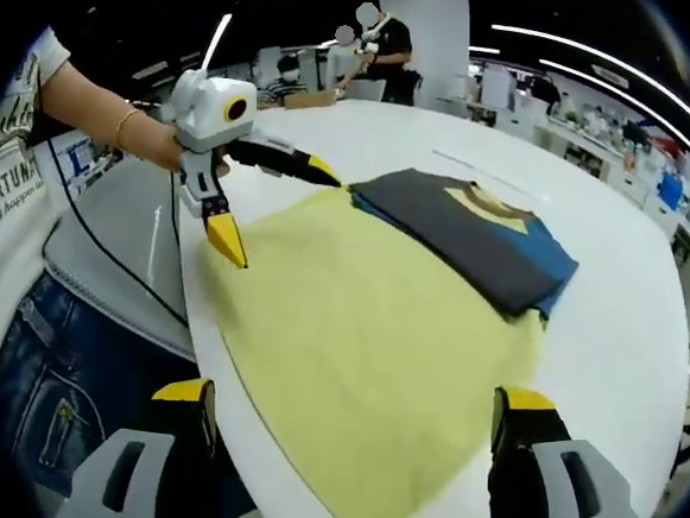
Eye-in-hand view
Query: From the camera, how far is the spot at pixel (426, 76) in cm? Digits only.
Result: 210.9
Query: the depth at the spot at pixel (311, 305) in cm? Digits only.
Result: 22.5
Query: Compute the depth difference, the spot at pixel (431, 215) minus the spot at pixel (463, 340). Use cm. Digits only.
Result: 13.1
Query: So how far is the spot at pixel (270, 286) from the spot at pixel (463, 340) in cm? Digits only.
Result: 18.8
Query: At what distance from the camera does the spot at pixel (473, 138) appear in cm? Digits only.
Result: 67.8
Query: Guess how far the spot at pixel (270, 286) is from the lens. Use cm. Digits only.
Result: 24.5
